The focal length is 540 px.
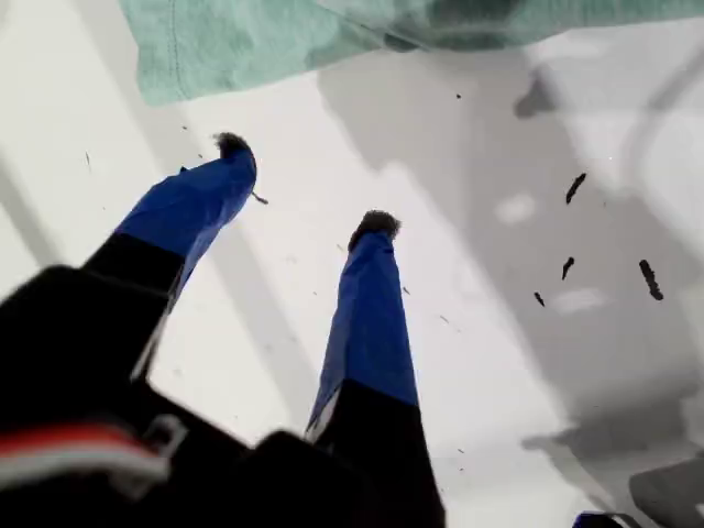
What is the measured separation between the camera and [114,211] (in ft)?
0.880

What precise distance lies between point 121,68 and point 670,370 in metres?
0.229

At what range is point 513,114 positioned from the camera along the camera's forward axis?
0.517ft

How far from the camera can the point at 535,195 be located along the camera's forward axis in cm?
16.7

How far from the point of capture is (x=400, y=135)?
6.99 inches

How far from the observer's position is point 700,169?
143mm

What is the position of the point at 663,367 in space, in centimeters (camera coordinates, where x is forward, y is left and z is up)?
(17.8, -10.3, -3.4)

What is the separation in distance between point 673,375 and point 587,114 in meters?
0.093

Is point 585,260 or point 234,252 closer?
point 585,260

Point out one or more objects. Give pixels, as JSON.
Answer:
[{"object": "tshirt", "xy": [243, 37]}]

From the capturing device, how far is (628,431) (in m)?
0.198

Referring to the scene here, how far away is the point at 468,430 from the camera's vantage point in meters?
0.236

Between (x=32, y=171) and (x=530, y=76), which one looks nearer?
(x=530, y=76)

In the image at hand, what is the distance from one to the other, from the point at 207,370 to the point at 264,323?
2.64 inches

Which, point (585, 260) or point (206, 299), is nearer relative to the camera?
point (585, 260)

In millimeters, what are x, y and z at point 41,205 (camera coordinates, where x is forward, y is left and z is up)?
(295, 166, 32)

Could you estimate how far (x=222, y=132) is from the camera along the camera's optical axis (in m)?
0.212

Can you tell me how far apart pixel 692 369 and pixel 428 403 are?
10.2cm
